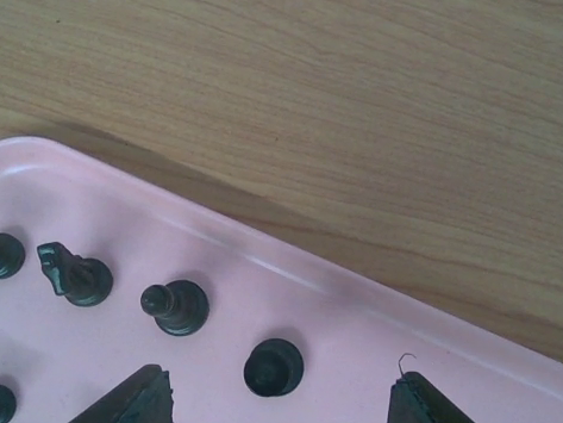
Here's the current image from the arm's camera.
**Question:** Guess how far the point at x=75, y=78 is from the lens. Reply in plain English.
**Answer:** Its depth is about 200 mm.

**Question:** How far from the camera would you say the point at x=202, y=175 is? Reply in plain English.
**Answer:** Looks like 183 mm.

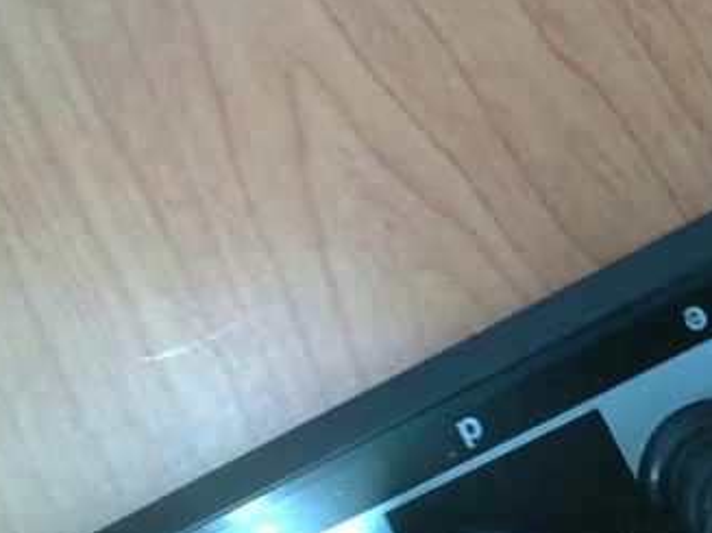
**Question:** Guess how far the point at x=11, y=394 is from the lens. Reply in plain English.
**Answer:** Its depth is about 148 mm.

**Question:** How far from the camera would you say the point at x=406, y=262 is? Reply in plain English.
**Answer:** Looks like 130 mm.

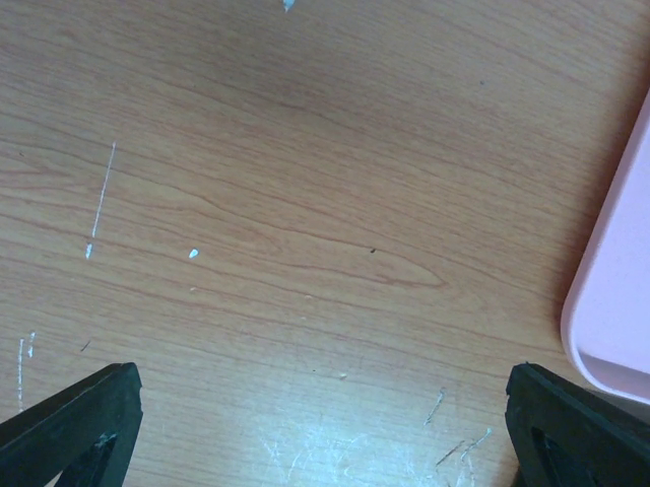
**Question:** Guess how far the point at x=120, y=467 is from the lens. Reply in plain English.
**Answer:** Its depth is about 86 mm.

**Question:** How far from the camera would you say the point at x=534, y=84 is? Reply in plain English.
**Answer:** Looks like 171 mm.

